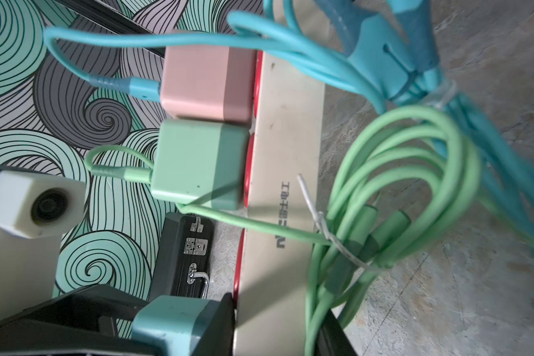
From the beige power strip at column 273, row 282, how far is the pink charger at column 206, row 90 (centimeters)? Round it. ~8 cm
Give me the width of the pink charger at column 206, row 90, please. Report lengths in centimeters. Round it. ~4 cm
What's the range from the camera to the beige power strip (centimeters)? Round it. ~8 cm
